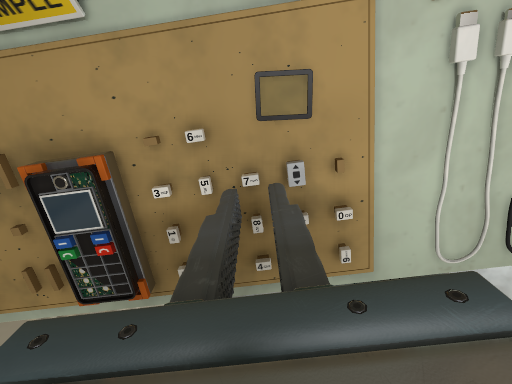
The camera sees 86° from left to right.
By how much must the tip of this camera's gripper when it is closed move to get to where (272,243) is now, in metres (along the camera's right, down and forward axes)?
(0.017, 0.043, 0.054)

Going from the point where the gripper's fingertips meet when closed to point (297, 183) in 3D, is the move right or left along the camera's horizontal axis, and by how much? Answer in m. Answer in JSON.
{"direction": "right", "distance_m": 0.035}

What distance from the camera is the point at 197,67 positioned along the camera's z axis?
0.210 m

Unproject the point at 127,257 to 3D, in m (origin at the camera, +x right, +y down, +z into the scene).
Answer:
(-0.114, 0.058, 0.243)

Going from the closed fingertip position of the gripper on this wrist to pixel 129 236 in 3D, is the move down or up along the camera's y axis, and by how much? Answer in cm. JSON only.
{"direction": "down", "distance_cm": 3.3}

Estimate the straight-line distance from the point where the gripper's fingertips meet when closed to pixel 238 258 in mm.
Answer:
85

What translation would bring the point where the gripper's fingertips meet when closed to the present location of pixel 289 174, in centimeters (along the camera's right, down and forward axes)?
(2.8, -2.1, 1.6)

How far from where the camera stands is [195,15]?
202mm

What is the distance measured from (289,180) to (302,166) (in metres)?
0.016

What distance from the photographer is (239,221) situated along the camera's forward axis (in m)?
0.190

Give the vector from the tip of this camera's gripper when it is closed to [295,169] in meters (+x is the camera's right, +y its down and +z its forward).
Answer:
(0.033, -0.025, 0.014)

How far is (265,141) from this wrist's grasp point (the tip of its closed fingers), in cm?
5.4

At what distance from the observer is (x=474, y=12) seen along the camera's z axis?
0.195 meters

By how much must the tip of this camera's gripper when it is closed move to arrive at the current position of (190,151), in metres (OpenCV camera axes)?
(-0.055, -0.041, 0.024)

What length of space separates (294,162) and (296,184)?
1.8 centimetres

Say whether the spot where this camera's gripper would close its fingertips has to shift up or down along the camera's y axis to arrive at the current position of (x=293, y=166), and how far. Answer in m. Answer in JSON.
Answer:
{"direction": "up", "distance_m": 0.027}

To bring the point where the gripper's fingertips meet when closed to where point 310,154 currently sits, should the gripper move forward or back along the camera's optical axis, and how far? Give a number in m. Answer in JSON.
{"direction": "forward", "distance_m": 0.025}

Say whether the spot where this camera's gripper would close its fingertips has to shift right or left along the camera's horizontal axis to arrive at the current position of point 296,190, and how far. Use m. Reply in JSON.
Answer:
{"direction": "right", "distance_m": 0.037}

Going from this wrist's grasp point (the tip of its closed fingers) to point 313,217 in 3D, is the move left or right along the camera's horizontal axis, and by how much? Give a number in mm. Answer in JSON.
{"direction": "right", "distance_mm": 54}

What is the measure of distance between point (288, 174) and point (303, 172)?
12 mm
